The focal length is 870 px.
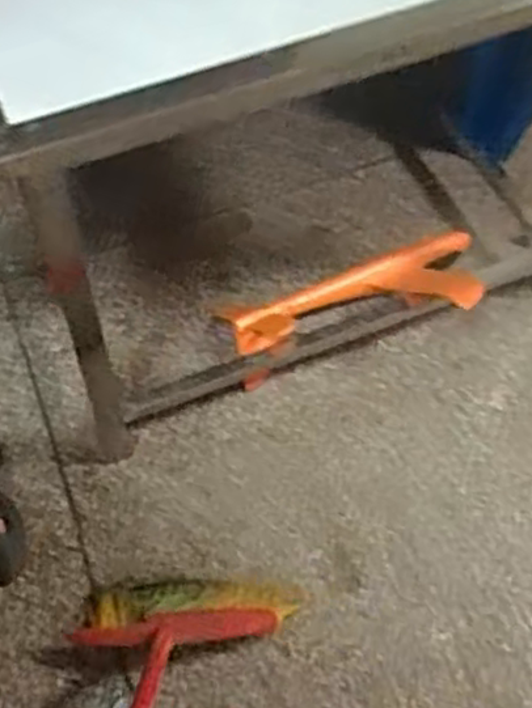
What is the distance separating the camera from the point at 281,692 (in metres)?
1.14

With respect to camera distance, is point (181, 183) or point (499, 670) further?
point (181, 183)

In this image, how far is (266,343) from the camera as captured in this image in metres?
1.34

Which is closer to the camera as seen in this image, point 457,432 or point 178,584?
point 178,584

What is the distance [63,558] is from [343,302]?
0.58 meters

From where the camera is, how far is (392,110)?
162.5 cm

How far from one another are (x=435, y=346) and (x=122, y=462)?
0.53 metres

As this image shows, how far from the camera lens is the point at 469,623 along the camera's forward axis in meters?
1.20

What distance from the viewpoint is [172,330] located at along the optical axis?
55.78 inches

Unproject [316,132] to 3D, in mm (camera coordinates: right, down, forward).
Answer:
(95, -428, 1660)

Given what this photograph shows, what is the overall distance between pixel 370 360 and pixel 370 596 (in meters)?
0.36

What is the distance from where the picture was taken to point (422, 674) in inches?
45.71

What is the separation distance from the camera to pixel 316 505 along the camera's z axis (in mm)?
1271

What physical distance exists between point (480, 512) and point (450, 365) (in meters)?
0.24

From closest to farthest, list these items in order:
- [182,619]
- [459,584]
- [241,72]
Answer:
1. [241,72]
2. [182,619]
3. [459,584]

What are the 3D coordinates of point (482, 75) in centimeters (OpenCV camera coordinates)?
(37.8, -49.3, 153.6)

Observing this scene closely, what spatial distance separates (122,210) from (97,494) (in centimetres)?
56.8

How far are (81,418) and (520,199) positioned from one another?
0.85 m

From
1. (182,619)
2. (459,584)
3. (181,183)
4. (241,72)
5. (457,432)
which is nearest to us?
(241,72)

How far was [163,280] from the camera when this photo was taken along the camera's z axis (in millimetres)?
1445

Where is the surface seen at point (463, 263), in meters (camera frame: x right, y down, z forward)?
(0.328, -0.155, 1.492)

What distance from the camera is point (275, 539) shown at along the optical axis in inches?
48.89
